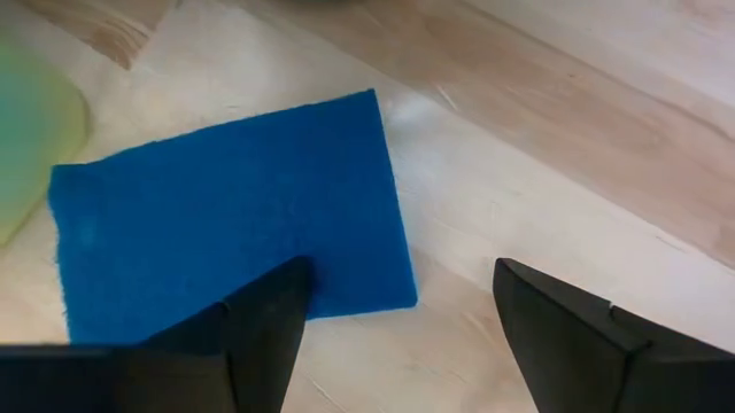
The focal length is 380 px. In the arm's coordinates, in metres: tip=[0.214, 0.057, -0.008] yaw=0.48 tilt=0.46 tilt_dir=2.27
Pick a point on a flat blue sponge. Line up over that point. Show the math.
Flat blue sponge: at (230, 212)
Spot straight below the gripper: (404, 272)
Gap right in the image ~ -0.053 m
Gap up in the image ~ 0.017 m
Image right, in the arm's axes = (cos(yaw), sin(yaw)) = (cos(0.48), sin(0.48)) = (0.887, 0.462)
Image up, in the arm's axes = (-sin(yaw), cos(yaw)) = (-0.462, 0.887)
Move = gap right * image right + gap up * image up = -0.053 * (0.887, 0.462) + 0.017 * (-0.462, 0.887) = (-0.055, -0.009) m
Target = tip + move = (0.214, 0.057) + (-0.055, -0.009) = (0.159, 0.048) m
Distance to move = sqrt((-0.055)**2 + (-0.009)**2) = 0.056 m
Already lined up (within 0.02 m)? 0.056 >= 0.02, so no
